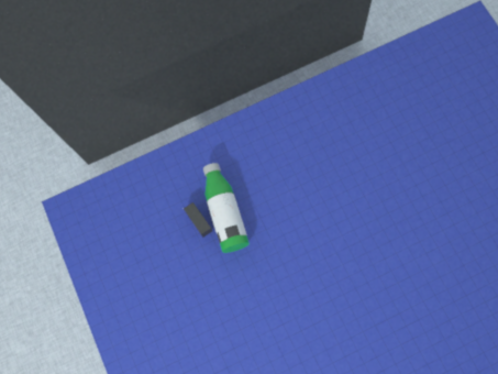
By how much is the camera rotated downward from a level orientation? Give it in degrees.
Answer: 72
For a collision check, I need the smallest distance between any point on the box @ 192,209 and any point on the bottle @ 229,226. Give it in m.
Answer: 0.007
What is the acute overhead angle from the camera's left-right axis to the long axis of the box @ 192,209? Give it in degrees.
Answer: 56
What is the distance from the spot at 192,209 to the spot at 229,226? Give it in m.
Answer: 0.081
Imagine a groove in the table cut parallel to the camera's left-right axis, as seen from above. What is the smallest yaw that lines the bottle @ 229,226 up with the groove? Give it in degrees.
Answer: 73
